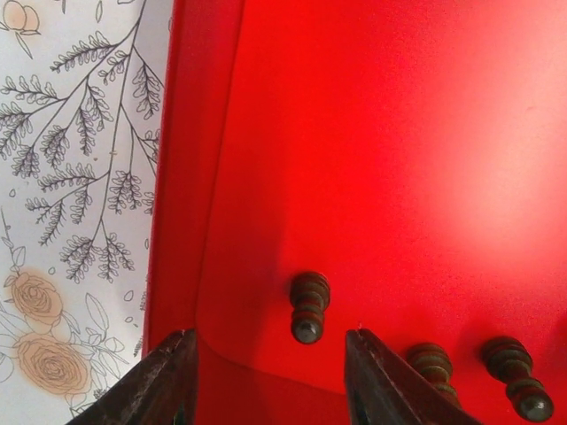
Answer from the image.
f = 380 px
Need depth of the spot at pixel (127,69) from the camera. Measure in centimeters. Use a full sentence. The spot at pixel (127,69) appears at a camera distance of 12.8 centimeters.
Is the spot at pixel (446,220) further away from the camera than the spot at pixel (73,232)? no
Between the spot at pixel (37,303) and the spot at pixel (73,232), what's the distance, in centimeters? Use a full sentence. The distance separating the spot at pixel (37,303) and the spot at pixel (73,232) is roughly 4.7 centimeters.
Can you tell how far the spot at pixel (280,218) is from the camera, in centimeters? Use a full sentence. The spot at pixel (280,218) sits 13.9 centimeters from the camera.
Please tell me the depth of the spot at pixel (73,259) as seen from the camera. Measure in centimeters. Use a full sentence. The depth of the spot at pixel (73,259) is 16.1 centimeters.
